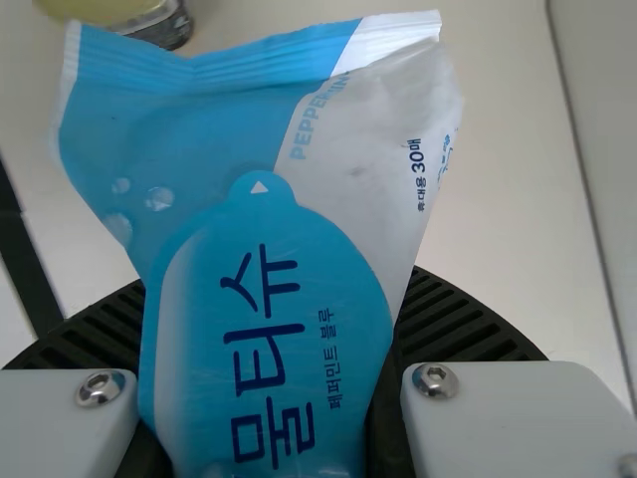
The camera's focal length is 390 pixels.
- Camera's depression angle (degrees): 81
